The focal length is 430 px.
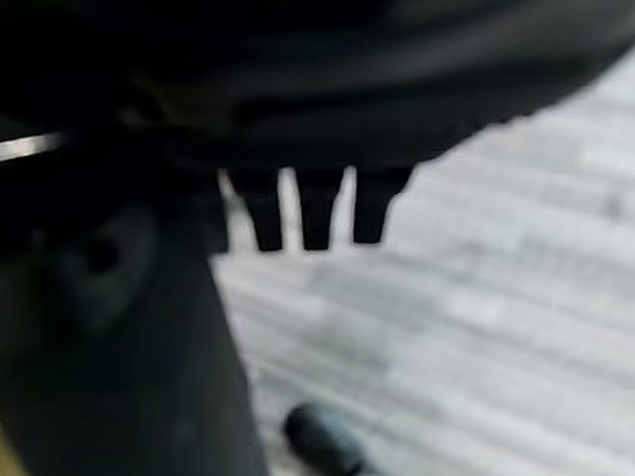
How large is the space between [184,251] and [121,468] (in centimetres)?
4.1

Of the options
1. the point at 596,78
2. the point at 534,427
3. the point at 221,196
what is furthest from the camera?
the point at 534,427

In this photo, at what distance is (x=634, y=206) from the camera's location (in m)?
0.552

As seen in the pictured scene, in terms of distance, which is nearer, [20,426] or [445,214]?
[20,426]

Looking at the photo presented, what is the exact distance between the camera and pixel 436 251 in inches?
23.01

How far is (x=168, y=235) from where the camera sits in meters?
0.074

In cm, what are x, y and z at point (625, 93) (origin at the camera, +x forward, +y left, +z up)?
(59.5, -41.3, 19.4)

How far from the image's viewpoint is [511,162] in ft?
1.963

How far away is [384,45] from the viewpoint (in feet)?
0.163

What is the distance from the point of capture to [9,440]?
7.2cm

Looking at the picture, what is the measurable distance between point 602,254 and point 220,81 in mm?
613

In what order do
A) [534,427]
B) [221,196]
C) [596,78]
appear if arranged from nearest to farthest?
[596,78] → [221,196] → [534,427]

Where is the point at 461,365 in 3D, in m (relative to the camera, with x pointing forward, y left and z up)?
(0.539, -0.179, -0.159)

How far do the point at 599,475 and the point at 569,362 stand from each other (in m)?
0.123

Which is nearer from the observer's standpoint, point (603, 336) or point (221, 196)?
point (221, 196)

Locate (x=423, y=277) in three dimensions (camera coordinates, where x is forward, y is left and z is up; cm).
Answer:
(57.9, -14.1, -5.3)

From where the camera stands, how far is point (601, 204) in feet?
1.839

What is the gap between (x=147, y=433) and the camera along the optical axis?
76 mm

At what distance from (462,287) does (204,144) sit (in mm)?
546

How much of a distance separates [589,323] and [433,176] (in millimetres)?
267

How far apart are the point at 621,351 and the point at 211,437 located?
0.575 m

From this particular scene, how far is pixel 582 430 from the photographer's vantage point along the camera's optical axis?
49.5cm

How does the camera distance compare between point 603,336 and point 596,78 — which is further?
point 603,336
